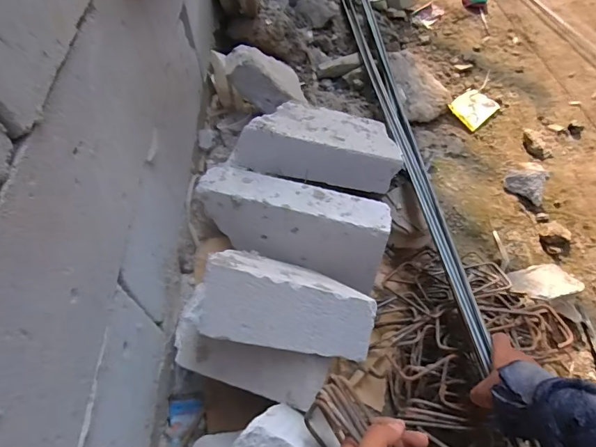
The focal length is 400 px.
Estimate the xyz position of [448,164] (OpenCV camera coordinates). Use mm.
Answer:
(340, -133, 907)

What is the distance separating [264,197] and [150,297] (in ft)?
0.712

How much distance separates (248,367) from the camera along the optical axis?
492mm

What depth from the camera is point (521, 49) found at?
111.1 cm

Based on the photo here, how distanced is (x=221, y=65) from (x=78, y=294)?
667 millimetres

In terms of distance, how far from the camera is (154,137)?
585mm

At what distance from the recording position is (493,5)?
1.246 m

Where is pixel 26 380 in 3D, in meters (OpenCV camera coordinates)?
(-0.204, 0.118, 0.300)

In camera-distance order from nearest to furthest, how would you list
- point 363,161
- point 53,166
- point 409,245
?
point 53,166, point 363,161, point 409,245

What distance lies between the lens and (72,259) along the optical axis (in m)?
0.368

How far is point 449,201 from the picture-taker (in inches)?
33.50

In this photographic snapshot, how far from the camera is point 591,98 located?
1.031m

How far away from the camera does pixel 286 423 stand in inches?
16.51

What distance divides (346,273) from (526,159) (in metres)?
0.572

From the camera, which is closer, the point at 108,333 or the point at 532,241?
the point at 108,333

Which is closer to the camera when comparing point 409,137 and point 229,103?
point 409,137

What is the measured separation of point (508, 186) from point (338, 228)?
1.665 feet

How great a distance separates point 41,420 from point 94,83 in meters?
0.316

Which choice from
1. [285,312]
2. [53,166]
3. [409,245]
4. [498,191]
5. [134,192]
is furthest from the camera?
[498,191]

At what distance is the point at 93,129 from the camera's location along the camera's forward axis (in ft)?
1.356

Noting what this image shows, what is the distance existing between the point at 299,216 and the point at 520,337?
38.9cm

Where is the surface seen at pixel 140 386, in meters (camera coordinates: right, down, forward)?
(-0.204, 0.211, 0.518)

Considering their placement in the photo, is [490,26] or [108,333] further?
[490,26]
